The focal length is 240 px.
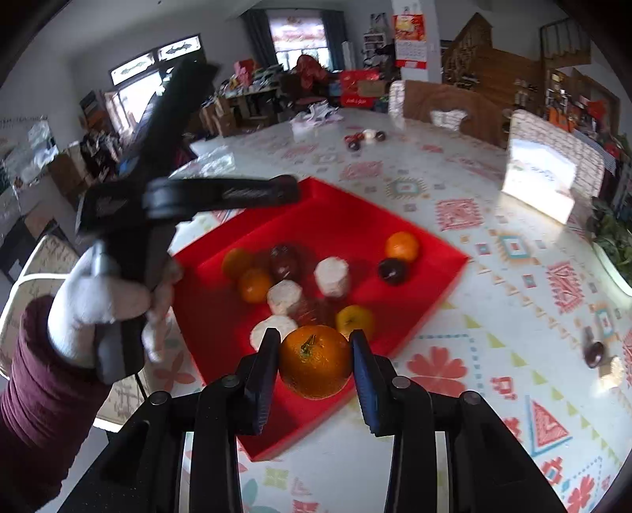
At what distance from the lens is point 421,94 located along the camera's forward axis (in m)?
0.67

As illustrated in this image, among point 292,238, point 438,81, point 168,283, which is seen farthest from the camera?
point 438,81

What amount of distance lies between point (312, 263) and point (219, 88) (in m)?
5.39

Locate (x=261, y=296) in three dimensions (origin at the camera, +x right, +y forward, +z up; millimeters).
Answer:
(-46, 215, -22)

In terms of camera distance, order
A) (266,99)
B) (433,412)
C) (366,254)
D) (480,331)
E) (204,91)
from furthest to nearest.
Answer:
(266,99), (366,254), (480,331), (204,91), (433,412)

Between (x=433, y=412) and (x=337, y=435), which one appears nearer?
(x=433, y=412)

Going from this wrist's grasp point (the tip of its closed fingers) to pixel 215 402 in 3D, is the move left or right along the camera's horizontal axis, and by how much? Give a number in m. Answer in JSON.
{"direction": "left", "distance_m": 0.031}

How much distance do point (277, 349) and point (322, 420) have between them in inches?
3.21

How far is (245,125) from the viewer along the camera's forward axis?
3.63 metres

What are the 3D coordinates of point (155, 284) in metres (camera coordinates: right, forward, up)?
(-0.101, 0.133, -0.008)

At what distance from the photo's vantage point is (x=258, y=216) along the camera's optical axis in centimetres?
30.1

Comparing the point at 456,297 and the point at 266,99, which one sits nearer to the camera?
the point at 456,297

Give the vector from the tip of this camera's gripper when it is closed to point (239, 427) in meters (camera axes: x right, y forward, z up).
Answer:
(-0.023, -0.068, -0.011)

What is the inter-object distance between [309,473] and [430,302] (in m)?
0.17

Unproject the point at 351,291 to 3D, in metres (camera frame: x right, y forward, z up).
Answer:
(0.037, 0.222, -0.018)

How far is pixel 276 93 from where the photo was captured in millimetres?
2826

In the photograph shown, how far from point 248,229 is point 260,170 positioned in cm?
21.2

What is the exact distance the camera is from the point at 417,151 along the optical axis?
0.43 meters

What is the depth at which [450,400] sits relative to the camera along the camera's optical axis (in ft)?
0.22

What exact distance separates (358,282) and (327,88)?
3.81 meters

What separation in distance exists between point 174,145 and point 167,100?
0.088 ft

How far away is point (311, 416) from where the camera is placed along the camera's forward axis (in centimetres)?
15.3

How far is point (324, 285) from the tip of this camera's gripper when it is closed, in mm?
76

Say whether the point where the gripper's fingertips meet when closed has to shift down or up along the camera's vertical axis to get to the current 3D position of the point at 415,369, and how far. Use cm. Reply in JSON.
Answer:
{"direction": "down", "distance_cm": 3.9}

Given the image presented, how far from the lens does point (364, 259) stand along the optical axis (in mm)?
247

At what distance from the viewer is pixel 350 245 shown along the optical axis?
0.26 metres

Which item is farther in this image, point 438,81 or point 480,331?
point 438,81
